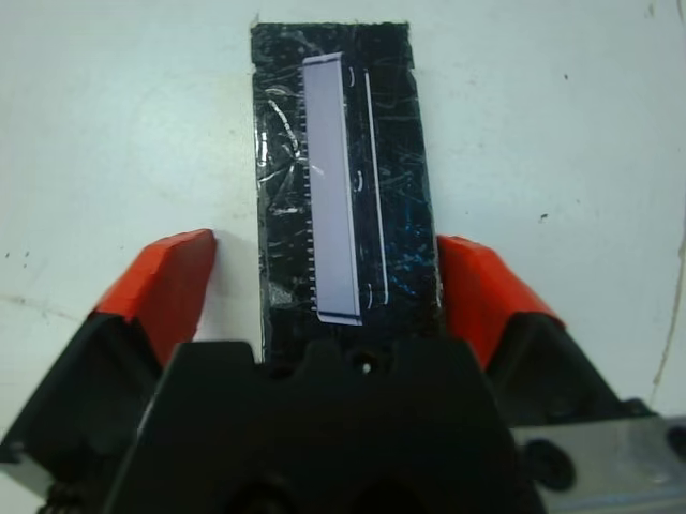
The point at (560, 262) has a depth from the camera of thirteen centimetres.
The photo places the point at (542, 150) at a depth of fourteen centimetres.
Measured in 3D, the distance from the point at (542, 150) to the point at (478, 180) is three centimetres.
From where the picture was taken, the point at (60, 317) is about eleven centimetres away.
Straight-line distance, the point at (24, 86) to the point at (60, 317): nine centimetres.
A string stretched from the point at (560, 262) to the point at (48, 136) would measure twenty-one centimetres.
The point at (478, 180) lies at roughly thirteen centimetres from the camera.
